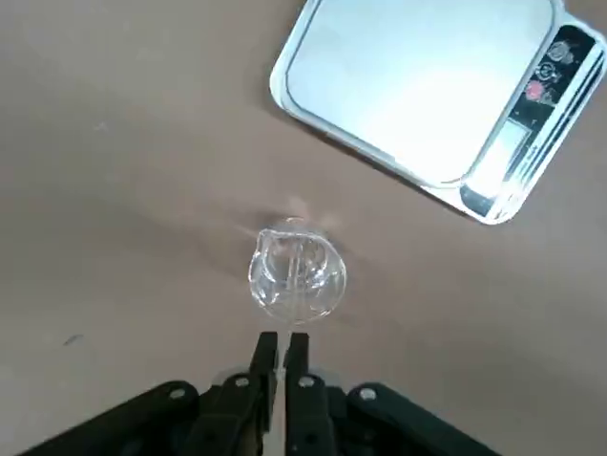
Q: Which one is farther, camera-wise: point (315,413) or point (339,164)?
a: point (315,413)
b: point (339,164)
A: b: point (339,164)
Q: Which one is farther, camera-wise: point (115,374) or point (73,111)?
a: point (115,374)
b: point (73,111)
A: a: point (115,374)
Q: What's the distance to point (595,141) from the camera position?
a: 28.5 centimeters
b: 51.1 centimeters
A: a: 28.5 centimeters
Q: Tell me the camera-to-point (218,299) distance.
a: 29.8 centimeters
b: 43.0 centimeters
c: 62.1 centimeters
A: a: 29.8 centimeters
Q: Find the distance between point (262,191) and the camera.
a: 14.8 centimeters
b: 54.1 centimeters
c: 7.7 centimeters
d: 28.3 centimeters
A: d: 28.3 centimeters
